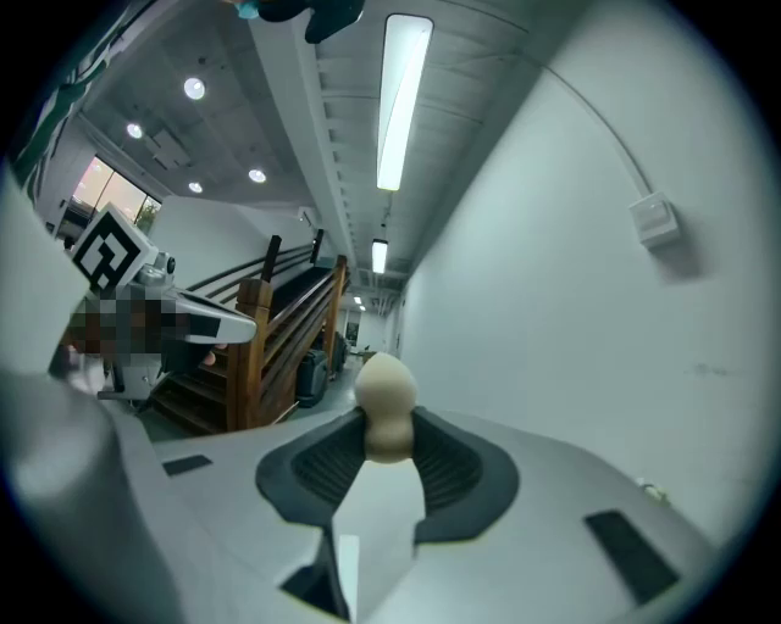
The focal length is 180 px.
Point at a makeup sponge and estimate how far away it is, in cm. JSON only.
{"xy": [387, 411], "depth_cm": 9.6}
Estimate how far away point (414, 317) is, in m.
2.547
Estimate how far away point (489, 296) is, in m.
0.778
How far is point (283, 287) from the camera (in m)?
3.601
